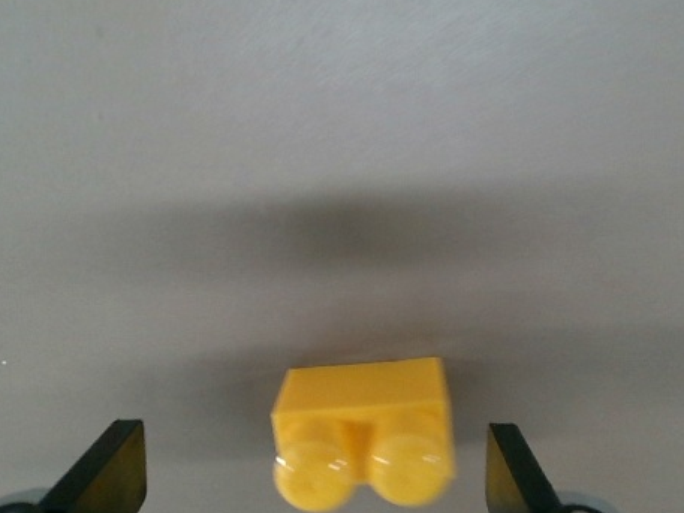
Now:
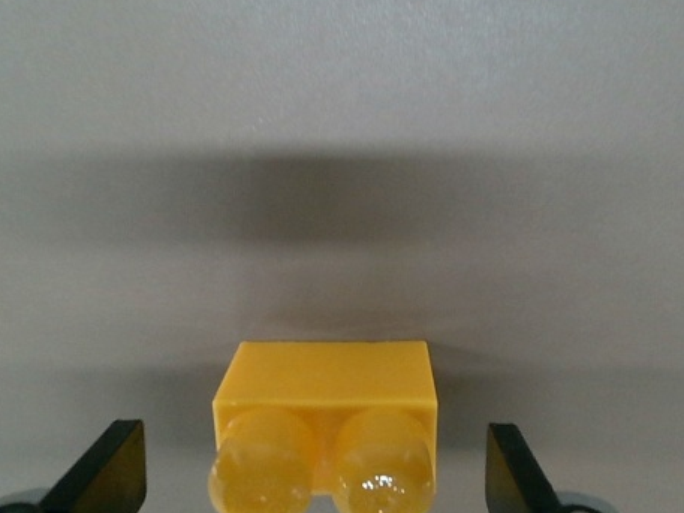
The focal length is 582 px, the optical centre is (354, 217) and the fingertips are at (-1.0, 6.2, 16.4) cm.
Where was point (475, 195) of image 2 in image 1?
[477, 229]
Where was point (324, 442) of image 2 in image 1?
[361, 440]
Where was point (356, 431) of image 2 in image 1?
[386, 430]
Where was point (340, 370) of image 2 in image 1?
[371, 384]
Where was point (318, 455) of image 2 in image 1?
[357, 451]
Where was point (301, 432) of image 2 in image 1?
[342, 434]
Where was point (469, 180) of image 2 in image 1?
[475, 215]
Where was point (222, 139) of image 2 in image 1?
[260, 194]
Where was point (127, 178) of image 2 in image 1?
[184, 233]
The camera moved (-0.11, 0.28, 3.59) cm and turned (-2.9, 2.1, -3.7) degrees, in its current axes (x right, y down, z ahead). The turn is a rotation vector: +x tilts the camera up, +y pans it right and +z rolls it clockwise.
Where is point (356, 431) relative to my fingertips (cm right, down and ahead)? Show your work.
In image 1: (386, 430)
Lens distortion: small
Corrected for the turn = (386, 430) rotated by (2.9, -2.1, 3.7) degrees = (352, 398)
Shift in y = 398 − 431 = -33 px
Pixels from centre = 398 − 217 = 181 px
Depth = (focal length × move down − pixels from centre × move ahead) / shift = (582 × 0.28 − 181 × 3.59) / (-33) = (162.96 − 649.79) / (-33) = -486.83 / (-33) = 14.8 cm
Right of the camera = (x − centre x) × depth / focal length = (356 − 354) × 14.8 / 582 = 0.1 cm
Down from the camera = (y − centre y) × depth / focal length = (431 − 217) × 14.8 / 582 = 5.4 cm
From the fingertips = (right, down, depth) − fingertips = (0.1, 5.4, 14.8) − (-1.0, 6.2, 16.4) = (1.1, -0.8, -1.6) cm
Would closing now pinch that exact spot? yes
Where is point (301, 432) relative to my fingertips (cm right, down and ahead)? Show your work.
In image 1: (342, 434)
Lens distortion: small
Corrected for the turn = (342, 434) rotated by (2.9, -2.1, 3.7) degrees = (308, 400)
Shift in y = 400 − 432 = -32 px
Pixels from centre = 400 − 217 = 183 px
Depth = (focal length × move down − pixels from centre × move ahead) / shift = (582 × 0.28 − 183 × 3.59) / (-32) = (162.96 − 656.97) / (-32) = -494.01 / (-32) = 15.4 cm
Right of the camera = (x − centre x) × depth / focal length = (301 − 354) × 15.4 / 582 = -1.4 cm
Down from the camera = (y − centre y) × depth / focal length = (432 − 217) × 15.4 / 582 = 5.7 cm
From the fingertips = (right, down, depth) − fingertips = (-1.4, 5.7, 15.4) − (-1.0, 6.2, 16.4) = (-0.4, -0.5, -1.0) cm
Would closing now pinch that exact spot? yes
